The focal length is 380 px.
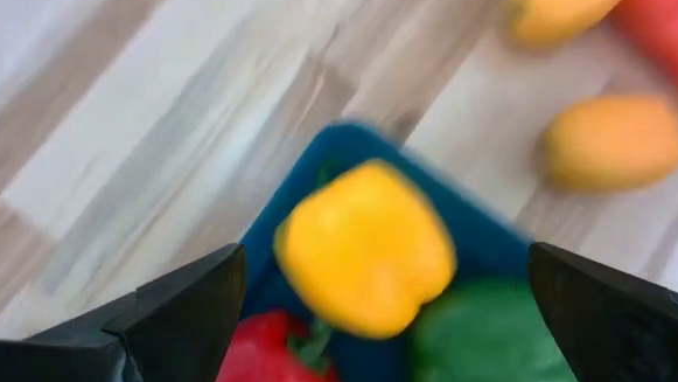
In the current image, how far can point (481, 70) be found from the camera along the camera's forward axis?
249 mm

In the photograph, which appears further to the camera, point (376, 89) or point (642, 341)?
point (376, 89)

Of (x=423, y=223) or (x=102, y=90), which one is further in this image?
(x=102, y=90)

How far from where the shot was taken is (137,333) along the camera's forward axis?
63mm

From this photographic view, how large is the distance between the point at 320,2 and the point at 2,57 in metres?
0.196

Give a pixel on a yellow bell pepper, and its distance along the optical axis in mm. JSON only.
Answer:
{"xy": [367, 250], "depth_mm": 164}

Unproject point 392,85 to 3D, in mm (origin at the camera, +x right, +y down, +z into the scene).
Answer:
(35, -68, 246)

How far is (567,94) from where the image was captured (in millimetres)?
251

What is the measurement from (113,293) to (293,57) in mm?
182

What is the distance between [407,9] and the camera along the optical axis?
25.0cm

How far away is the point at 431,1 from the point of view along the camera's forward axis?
251mm

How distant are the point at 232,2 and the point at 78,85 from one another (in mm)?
108

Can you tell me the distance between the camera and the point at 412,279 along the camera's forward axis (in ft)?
0.552

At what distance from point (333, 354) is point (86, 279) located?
15.4cm

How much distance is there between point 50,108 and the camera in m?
0.235

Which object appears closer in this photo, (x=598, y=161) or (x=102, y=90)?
(x=598, y=161)

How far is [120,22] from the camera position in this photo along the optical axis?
241 millimetres

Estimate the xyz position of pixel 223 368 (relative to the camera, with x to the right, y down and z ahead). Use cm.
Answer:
(-5.0, 7.7, 16.3)
